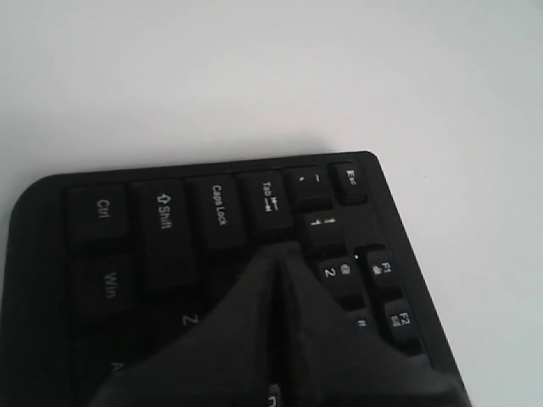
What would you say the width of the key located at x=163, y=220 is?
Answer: A grasp on the key located at x=163, y=220 requires a jaw opening of about 1.5 centimetres.
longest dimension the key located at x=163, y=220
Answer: The actual length of the key located at x=163, y=220 is close to 3.7 centimetres.
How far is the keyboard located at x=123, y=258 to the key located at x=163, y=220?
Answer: From the keyboard located at x=123, y=258 to the key located at x=163, y=220 it is 1.7 centimetres.
